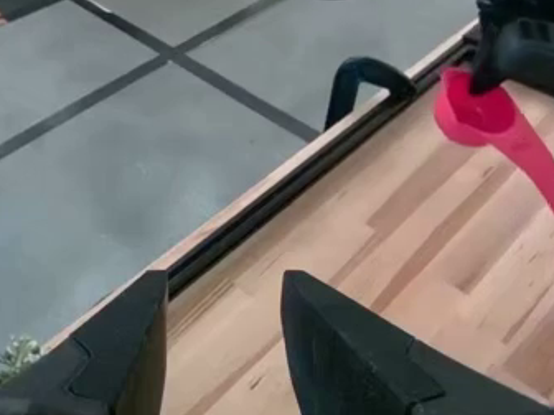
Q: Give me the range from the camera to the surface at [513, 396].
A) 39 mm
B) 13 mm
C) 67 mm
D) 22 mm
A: C
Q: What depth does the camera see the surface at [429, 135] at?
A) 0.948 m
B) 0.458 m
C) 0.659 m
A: C
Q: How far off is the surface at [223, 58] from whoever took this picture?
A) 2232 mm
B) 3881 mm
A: A
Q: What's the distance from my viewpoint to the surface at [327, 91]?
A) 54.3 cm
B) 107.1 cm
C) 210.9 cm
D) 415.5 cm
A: C
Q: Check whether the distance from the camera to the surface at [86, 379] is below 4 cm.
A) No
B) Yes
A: A
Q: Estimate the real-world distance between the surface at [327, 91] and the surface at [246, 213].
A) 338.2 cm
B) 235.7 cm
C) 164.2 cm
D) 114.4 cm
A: C
